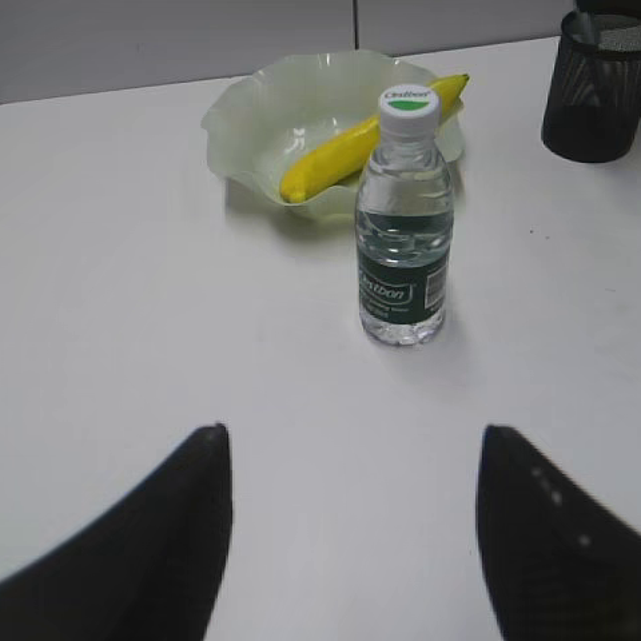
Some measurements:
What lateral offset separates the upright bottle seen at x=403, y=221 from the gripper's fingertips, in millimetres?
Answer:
32 millimetres to the right
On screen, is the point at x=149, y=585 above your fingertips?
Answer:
no
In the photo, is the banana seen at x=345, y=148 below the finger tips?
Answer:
no
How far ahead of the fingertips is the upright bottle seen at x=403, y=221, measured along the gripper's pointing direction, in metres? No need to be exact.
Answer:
roughly 0.25 metres
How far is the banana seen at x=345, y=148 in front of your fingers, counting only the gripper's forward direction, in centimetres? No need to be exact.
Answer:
roughly 45 centimetres
